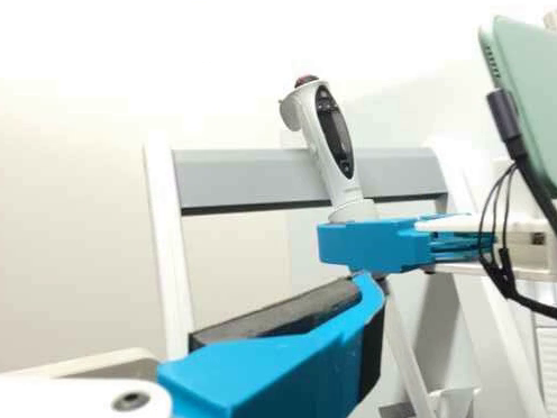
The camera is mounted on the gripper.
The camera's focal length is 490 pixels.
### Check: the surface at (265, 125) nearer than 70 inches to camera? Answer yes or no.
Yes.

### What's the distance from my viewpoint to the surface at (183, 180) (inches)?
About 15.0 inches.

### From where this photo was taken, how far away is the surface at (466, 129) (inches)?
About 19.0 inches.

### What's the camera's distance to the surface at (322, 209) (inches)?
About 25.5 inches.

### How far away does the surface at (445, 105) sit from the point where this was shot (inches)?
About 19.8 inches.

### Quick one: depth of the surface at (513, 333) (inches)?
About 16.0 inches.

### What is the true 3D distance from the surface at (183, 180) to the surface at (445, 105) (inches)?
About 11.3 inches.

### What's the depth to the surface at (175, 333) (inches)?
About 12.9 inches.

